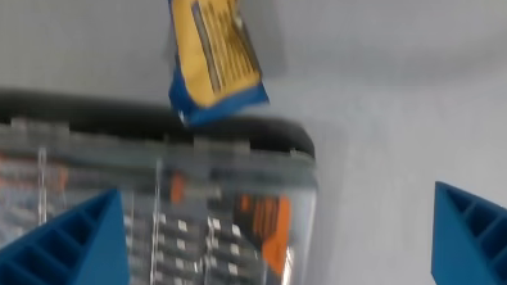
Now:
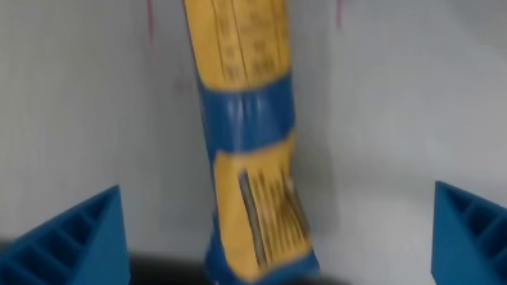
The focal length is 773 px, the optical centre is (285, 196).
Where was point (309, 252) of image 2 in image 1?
[258, 83]
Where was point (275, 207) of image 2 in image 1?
[224, 36]
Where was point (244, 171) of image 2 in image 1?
[195, 1]
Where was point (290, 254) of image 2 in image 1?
[241, 83]
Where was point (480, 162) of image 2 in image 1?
[405, 5]
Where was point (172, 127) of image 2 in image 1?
out of view
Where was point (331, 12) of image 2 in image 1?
out of view
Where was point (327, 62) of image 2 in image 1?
out of view
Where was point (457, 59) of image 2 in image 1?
out of view
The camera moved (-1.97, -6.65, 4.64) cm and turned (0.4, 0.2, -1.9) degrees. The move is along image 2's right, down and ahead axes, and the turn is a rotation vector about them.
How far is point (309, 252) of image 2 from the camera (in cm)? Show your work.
In image 1: (258, 83)
Lens distortion: small
With the camera's turn undone = (258, 83) rotated by (-0.4, -0.2, 1.9) degrees = (259, 88)
Shift in y = 88 − 252 = -164 px
Pixels from centre = 88 − 196 = -108 px
Depth = (focal length × move down − pixels from centre × move ahead) ÷ shift = (773 × (-6.65) − (-108) × 4.64) ÷ (-164) = (-5140.45 − (-501.12)) ÷ (-164) = -4639.33 ÷ (-164) = 28.3 cm
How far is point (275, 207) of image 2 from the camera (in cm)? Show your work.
In image 1: (224, 36)
Lens distortion: small
With the camera's turn undone = (224, 36) rotated by (-0.4, -0.2, 1.9) degrees = (227, 40)
Shift in y = 40 − 207 = -167 px
Pixels from centre = 40 − 196 = -156 px
Depth = (focal length × move down − pixels from centre × move ahead) ÷ shift = (773 × (-6.65) − (-156) × 4.64) ÷ (-167) = (-5140.45 − (-723.84)) ÷ (-167) = -4416.61 ÷ (-167) = 26.4 cm
